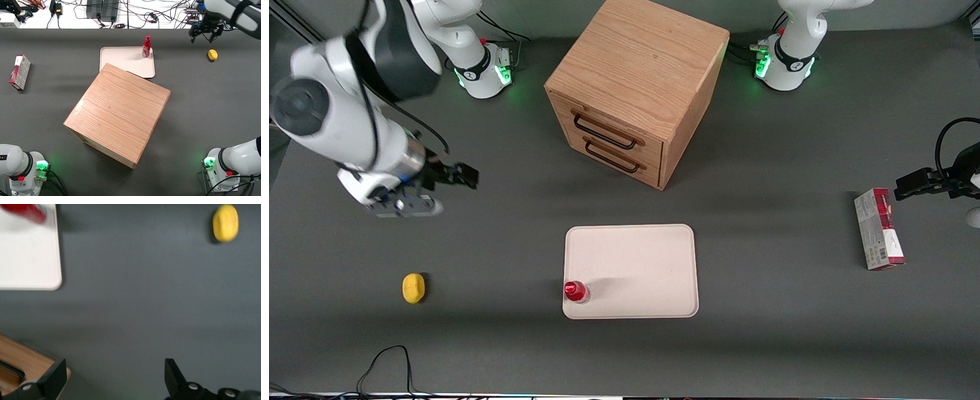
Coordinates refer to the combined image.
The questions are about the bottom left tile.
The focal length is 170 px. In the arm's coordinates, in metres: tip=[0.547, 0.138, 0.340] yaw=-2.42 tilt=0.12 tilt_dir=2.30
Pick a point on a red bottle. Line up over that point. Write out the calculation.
Red bottle: pixel (21, 210)
Going straight down, the gripper lands at: (120, 293)
Offset right in the picture ≈ -0.196 m
Offset up in the picture ≈ 0.198 m
Picture right, in the arm's axes = (cos(yaw), sin(yaw)) = (cos(-2.42), sin(-2.42)) = (-0.751, -0.661)
Picture up, in the arm's axes = (-sin(yaw), cos(yaw)) = (0.661, -0.751)
Move = offset right × picture right + offset up × picture up = -0.196 × (-0.751, -0.661) + 0.198 × (0.661, -0.751) = (0.278, -0.019) m
Target = tip + move = (0.547, 0.138) + (0.278, -0.019) = (0.825, 0.119) m
Distance to move = √(0.278² + (-0.019)²) = 0.279 m
Lined up before moving (within 0.02 m)? 0.279 ≥ 0.02, so no
